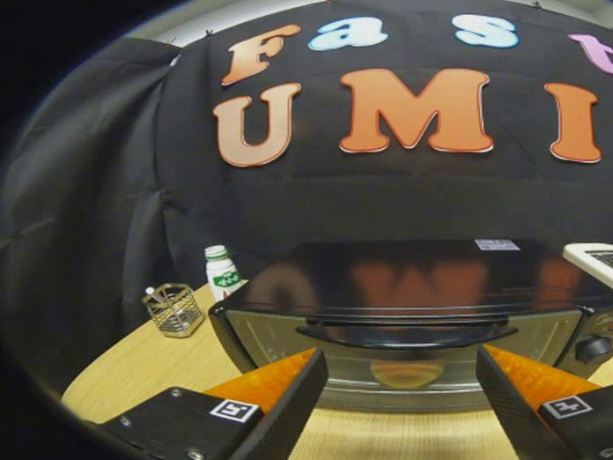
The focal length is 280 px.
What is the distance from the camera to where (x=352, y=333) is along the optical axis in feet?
0.600

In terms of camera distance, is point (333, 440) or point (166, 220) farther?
point (166, 220)

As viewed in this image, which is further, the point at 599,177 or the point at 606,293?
the point at 599,177

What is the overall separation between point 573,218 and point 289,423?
810 mm

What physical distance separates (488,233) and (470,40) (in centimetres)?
64.4

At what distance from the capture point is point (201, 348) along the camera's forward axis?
0.446 m

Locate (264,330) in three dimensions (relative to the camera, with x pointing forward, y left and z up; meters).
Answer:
(0.218, 0.039, -0.090)

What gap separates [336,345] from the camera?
7.86 inches

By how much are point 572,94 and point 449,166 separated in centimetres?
46.3

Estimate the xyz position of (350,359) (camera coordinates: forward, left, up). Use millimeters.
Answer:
(206, -29, -120)

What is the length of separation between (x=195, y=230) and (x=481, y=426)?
1006mm

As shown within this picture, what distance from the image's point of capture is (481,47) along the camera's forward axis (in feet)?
1.662

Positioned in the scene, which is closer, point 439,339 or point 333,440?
point 439,339

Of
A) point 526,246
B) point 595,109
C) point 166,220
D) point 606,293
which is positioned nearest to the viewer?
point 606,293

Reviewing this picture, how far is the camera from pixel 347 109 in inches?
27.23

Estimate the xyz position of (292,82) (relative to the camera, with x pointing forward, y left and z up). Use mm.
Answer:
(736, 82, 494)

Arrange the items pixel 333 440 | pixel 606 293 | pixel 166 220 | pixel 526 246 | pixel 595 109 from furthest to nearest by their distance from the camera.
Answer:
pixel 166 220 → pixel 595 109 → pixel 526 246 → pixel 333 440 → pixel 606 293

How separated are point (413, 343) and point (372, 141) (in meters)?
0.633

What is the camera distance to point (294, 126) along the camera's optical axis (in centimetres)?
75.8

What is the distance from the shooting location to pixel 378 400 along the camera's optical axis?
0.747ft

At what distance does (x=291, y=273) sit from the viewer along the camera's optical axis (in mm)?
299

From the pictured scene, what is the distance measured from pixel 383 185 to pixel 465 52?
503 mm

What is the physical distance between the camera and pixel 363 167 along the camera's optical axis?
708 mm
